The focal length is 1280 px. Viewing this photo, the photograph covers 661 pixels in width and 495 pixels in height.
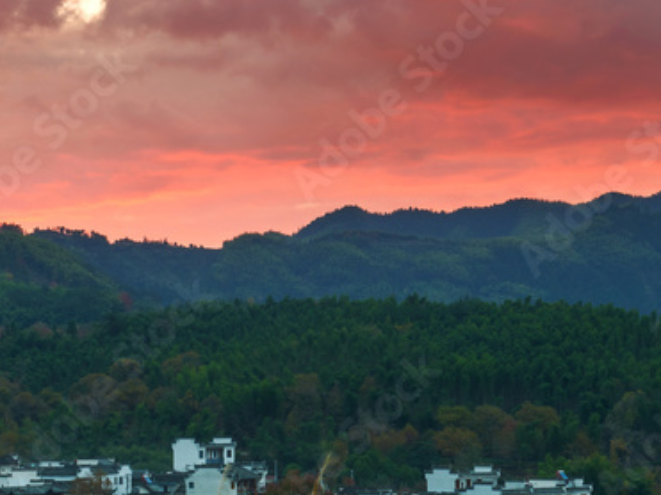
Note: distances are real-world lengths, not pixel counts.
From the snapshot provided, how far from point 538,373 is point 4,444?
30.2 m

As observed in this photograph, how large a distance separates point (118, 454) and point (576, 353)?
27233 millimetres

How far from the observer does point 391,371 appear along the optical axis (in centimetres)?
7687

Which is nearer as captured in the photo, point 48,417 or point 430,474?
point 430,474

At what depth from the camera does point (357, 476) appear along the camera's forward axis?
62922 millimetres

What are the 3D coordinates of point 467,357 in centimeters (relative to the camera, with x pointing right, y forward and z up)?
(793, 7722, -640)

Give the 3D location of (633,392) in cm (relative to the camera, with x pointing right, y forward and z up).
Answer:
(1557, 6923, -746)

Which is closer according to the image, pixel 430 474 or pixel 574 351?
pixel 430 474

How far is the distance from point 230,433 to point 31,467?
14.1 m

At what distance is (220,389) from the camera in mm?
76519

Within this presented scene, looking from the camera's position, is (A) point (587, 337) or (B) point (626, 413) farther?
(A) point (587, 337)

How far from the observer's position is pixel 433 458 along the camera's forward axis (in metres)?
66.4

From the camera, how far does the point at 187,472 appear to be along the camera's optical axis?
208ft

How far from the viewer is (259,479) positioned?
2052 inches

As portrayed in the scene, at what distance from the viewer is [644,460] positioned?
64.5 meters

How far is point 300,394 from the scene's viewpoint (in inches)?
2886

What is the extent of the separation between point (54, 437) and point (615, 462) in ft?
103

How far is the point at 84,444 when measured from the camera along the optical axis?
2925 inches

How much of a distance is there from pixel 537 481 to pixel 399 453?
33.7 ft

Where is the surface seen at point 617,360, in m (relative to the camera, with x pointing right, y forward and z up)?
(16.12, 75.45, -6.34)

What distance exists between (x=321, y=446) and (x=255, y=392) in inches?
339
